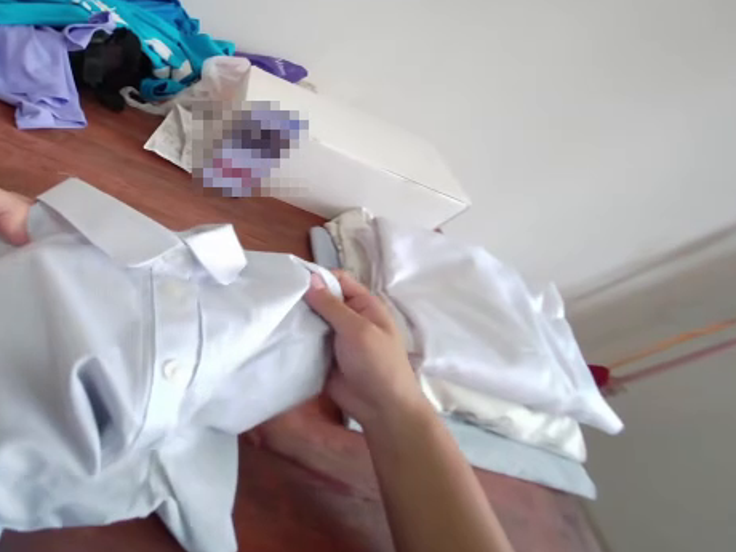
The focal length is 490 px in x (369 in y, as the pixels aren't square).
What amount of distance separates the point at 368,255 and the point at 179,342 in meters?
0.374

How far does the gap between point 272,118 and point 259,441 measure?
409 millimetres

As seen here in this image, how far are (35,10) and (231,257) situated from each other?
527mm

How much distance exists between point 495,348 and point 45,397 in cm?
39.4

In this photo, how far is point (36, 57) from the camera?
17.63 inches

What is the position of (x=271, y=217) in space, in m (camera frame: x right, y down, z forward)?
(-0.112, -0.090, 0.626)

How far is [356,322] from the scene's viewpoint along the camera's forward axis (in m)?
0.379

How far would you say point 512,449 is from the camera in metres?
0.577

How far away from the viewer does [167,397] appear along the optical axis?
25.0 centimetres

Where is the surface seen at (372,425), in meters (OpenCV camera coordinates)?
(-0.003, 0.127, 0.396)

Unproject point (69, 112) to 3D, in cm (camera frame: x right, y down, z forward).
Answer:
(-34.2, -24.7, 49.2)

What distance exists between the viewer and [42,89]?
465 mm

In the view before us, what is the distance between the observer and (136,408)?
0.226 m

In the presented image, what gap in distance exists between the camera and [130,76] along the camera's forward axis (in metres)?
0.558

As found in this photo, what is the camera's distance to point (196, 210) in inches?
21.33

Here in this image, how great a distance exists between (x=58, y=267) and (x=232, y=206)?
37.9 cm

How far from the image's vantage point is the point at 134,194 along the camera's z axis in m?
0.487

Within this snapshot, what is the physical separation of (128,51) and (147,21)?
0.101 meters
